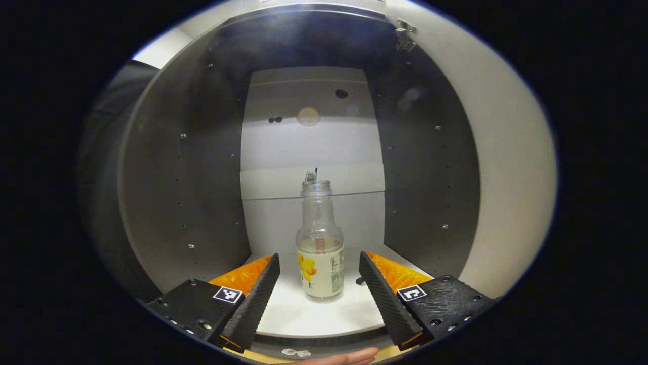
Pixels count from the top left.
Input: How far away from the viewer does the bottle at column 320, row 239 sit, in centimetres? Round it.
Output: ~19 cm.
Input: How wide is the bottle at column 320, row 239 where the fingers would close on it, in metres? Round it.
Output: ~0.06 m.
